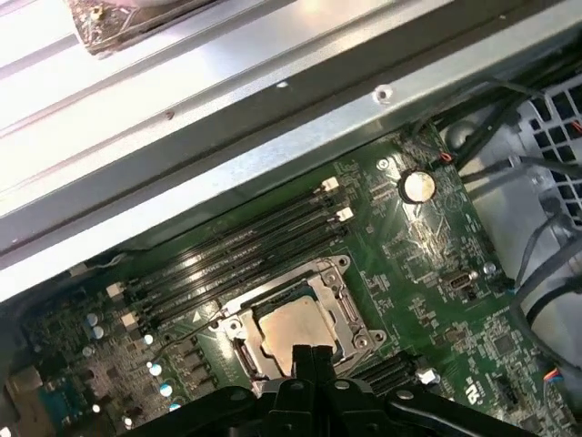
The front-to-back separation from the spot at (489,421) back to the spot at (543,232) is 16.2 cm.
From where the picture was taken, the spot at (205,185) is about 8.9 cm away.
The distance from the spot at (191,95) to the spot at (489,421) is 25.6 cm.
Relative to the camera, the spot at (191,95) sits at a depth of 26.4 cm.
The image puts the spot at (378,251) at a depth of 24.0 cm.
